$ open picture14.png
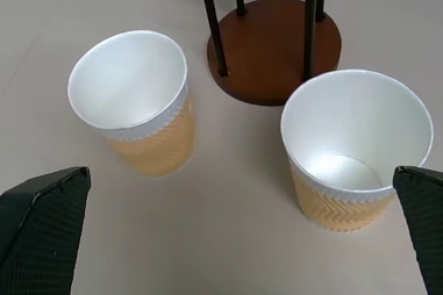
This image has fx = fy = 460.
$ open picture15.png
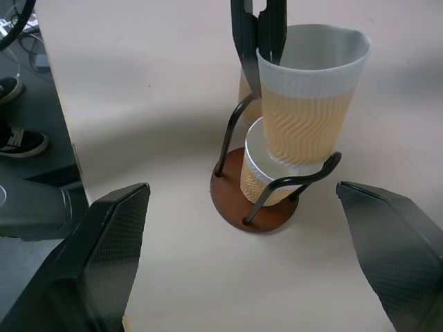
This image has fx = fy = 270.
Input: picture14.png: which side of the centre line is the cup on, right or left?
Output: left
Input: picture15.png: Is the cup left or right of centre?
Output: right
